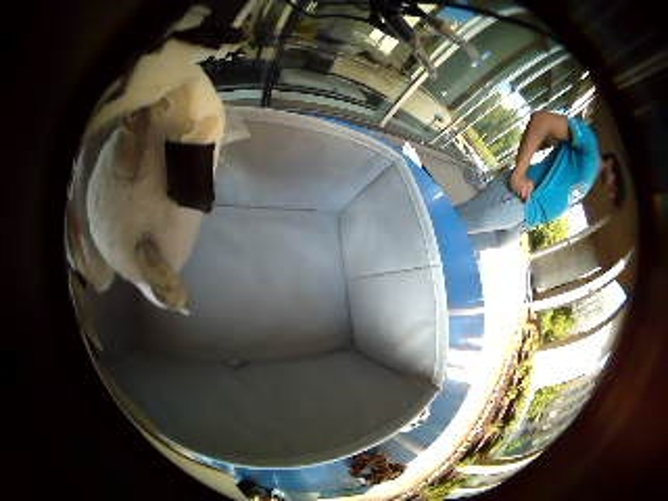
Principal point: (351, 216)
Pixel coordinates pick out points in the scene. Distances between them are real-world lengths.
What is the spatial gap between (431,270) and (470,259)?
52.2cm

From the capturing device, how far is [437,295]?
114 millimetres

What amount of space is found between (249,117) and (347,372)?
24.7cm

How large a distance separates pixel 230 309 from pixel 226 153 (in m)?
0.173

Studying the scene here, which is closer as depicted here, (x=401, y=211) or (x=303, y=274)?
(x=401, y=211)

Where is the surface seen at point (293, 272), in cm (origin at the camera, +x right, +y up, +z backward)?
(-7.4, -5.4, -20.4)

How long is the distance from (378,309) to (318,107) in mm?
1539

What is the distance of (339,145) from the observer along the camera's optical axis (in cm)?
12.5

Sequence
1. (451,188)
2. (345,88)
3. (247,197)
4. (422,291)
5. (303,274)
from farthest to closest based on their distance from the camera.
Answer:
(451,188) > (345,88) > (303,274) > (247,197) > (422,291)

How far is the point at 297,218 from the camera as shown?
0.233m

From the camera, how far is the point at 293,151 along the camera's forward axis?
0.407 ft

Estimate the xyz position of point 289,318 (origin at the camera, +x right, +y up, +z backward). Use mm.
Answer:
(-75, -110, -180)

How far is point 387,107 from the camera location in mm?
1358

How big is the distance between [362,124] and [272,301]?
1.706 meters

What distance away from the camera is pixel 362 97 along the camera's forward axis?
1519mm

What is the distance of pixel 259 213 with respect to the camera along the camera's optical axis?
209 mm

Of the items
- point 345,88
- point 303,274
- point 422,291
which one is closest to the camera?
point 422,291

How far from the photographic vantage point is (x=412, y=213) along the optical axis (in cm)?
13.9

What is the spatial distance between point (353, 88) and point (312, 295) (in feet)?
7.659

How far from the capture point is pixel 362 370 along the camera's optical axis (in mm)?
135

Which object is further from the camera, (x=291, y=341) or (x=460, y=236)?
(x=460, y=236)

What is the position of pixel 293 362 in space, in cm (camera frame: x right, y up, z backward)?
(-6.8, -16.1, -15.4)

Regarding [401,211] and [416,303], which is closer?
[416,303]
